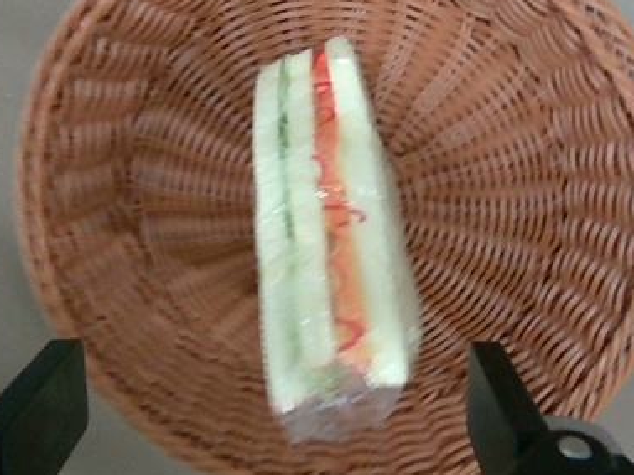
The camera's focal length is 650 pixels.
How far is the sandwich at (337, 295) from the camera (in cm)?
26.0
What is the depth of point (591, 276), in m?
0.299
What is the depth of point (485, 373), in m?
0.130
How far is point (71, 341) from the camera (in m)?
0.145
